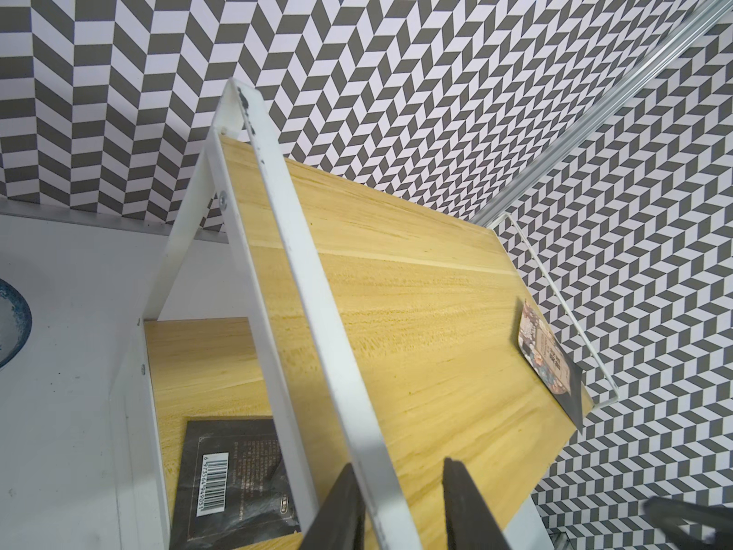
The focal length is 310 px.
| closest between the surface at <54, 308> and the surface at <708, 110> | the surface at <54, 308> |
| camera range to the surface at <61, 71> | 31.3 cm |
| proximity winner the surface at <251, 390> vs the surface at <268, 310> | the surface at <268, 310> |
